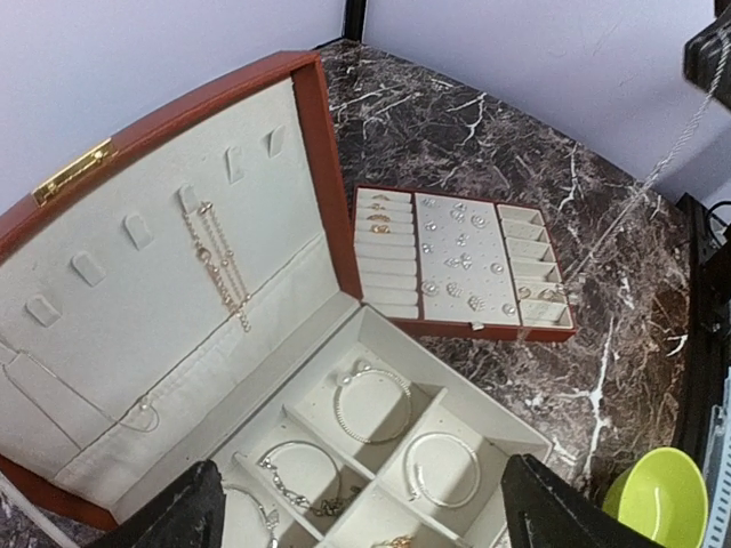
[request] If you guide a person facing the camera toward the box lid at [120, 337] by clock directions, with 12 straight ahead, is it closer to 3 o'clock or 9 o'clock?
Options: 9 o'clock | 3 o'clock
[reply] 3 o'clock
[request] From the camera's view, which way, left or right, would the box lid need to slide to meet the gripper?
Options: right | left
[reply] right
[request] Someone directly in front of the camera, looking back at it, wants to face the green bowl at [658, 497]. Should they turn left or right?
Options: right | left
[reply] left
